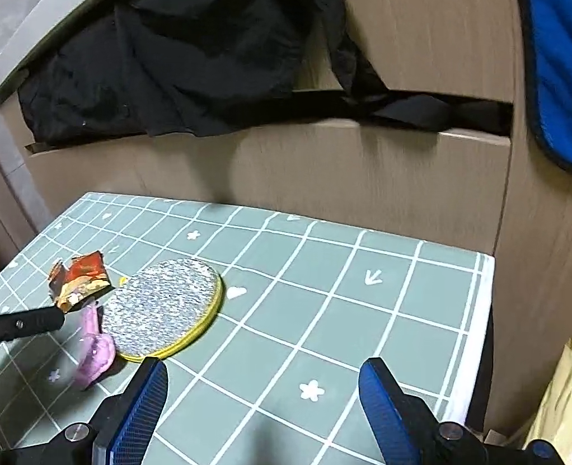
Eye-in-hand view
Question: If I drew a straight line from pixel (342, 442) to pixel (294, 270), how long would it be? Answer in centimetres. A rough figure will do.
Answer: approx 14cm

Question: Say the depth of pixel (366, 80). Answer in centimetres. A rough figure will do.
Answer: The camera is 22cm from pixel (366, 80).

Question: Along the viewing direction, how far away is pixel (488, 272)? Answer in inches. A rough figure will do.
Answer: 9in from the camera.

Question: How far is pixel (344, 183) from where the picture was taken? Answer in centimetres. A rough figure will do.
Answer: It's roughly 29cm from the lens.

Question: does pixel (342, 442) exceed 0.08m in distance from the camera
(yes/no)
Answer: yes

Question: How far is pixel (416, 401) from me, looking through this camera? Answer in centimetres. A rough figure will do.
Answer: It's about 8cm away.

